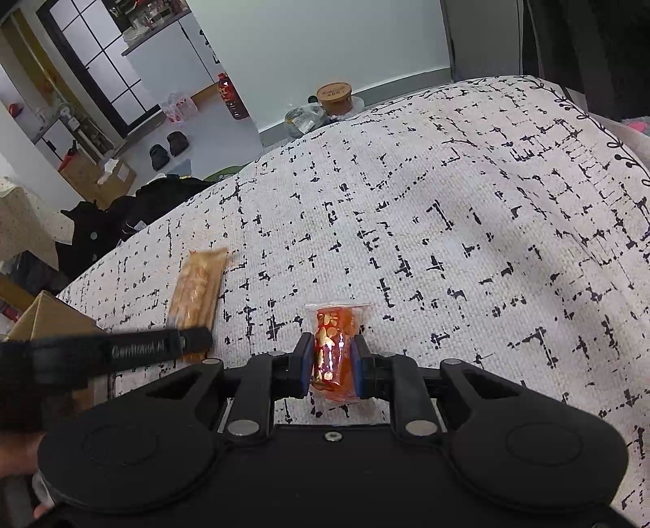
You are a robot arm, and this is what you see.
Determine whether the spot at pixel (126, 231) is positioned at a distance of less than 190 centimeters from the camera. yes
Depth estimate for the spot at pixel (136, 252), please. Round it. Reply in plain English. In camera coordinates, the spot at pixel (136, 252) has a depth of 0.31 meters.
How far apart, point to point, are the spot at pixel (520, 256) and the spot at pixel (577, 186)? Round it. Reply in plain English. distance from the spot at pixel (520, 256) to the spot at pixel (577, 186) is roughly 0.09 meters
